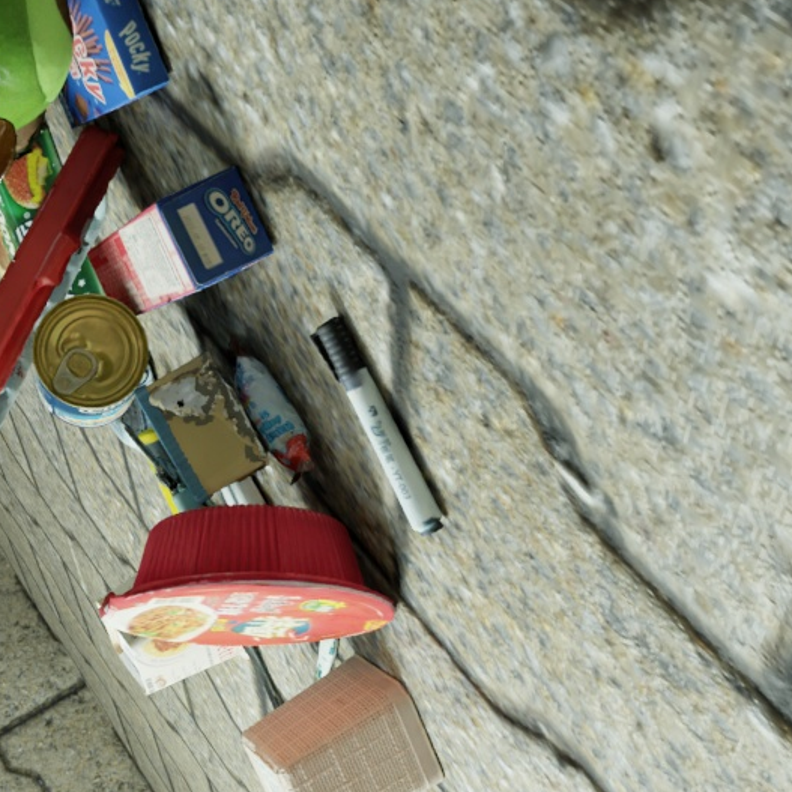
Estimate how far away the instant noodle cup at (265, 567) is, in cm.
91.7
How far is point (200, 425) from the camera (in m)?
0.910
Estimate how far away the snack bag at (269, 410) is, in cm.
89.6
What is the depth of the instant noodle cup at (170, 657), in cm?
128.9
